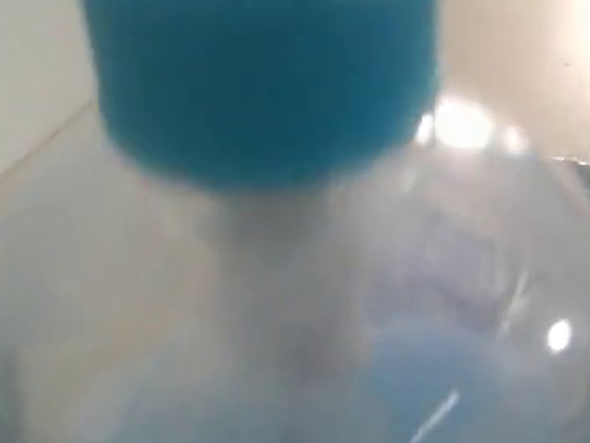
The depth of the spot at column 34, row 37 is 18.5 inches.
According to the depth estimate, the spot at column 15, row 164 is 18.6 inches from the camera.
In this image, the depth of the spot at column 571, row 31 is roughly 21.2 inches.
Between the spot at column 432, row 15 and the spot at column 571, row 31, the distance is 3.8 inches.
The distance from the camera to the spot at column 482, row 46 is 20.9 inches.
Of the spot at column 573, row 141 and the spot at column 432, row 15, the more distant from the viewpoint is the spot at column 432, row 15.
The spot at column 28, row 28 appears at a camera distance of 18.2 inches.
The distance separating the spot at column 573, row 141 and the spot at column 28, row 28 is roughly 12.4 inches.
